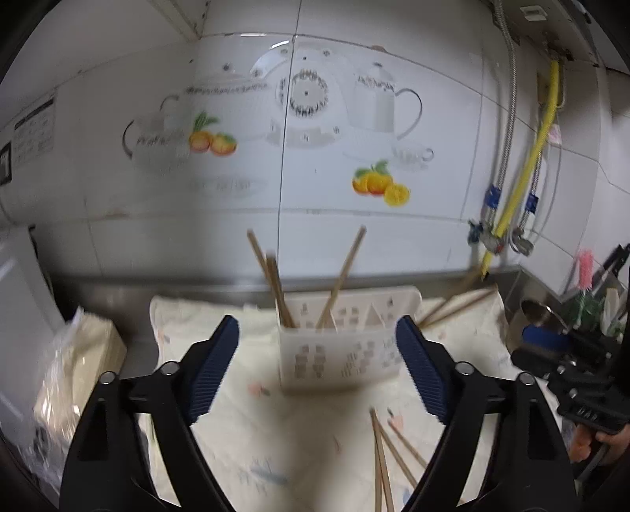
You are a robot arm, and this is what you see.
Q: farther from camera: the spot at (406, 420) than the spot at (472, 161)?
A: No
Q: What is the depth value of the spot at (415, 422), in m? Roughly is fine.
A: About 0.27 m
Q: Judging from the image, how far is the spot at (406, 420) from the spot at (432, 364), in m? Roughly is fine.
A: About 0.29 m
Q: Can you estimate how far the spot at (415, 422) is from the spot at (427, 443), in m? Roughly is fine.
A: About 0.04 m
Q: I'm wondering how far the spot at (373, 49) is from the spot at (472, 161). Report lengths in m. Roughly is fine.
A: About 0.26 m
